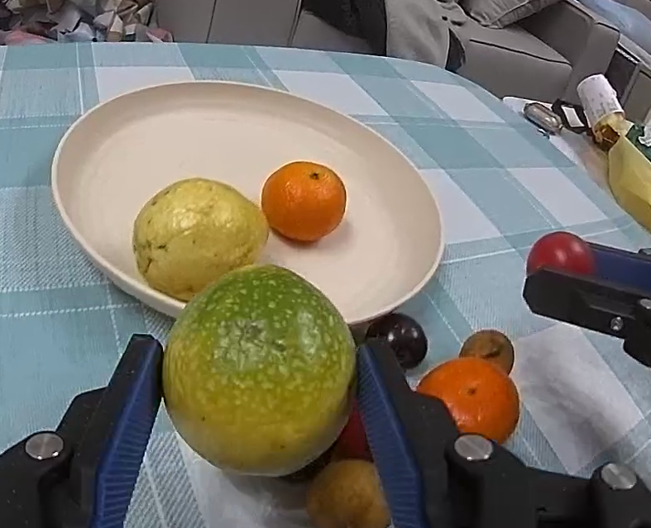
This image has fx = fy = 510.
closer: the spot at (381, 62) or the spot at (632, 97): spot at (381, 62)
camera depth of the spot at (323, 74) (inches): 17.0
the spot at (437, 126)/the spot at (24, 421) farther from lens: spot at (437, 126)
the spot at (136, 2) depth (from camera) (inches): 49.1
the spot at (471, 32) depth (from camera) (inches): 46.1
